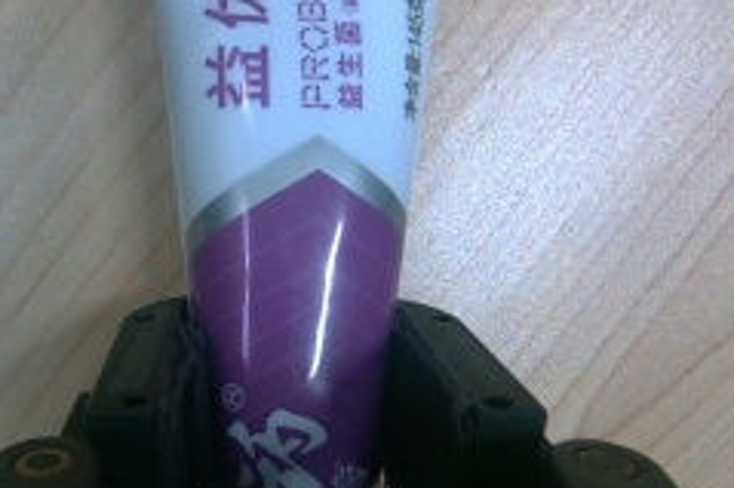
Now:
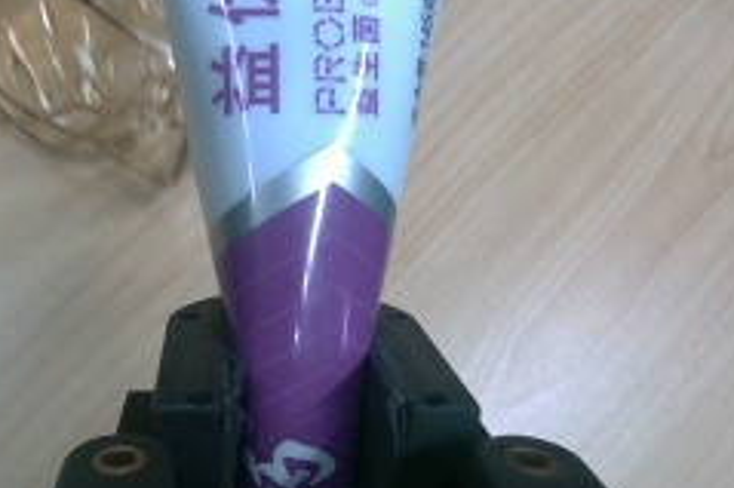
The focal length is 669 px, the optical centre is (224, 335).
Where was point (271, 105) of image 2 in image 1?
moved
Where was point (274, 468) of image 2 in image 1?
moved
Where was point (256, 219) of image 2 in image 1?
moved
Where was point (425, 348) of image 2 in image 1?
on the gripper
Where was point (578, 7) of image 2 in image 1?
out of view
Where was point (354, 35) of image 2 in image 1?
moved
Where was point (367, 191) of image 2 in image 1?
moved
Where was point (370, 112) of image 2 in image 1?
moved
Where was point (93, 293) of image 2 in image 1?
out of view
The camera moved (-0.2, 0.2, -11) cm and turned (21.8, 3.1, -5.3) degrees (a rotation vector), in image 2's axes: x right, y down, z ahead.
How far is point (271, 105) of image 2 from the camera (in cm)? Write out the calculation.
In image 1: it moved, so can't triangulate
Depth: about 7.9 cm
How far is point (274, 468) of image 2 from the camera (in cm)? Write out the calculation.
In image 1: it moved, so can't triangulate
Depth: about 8.7 cm
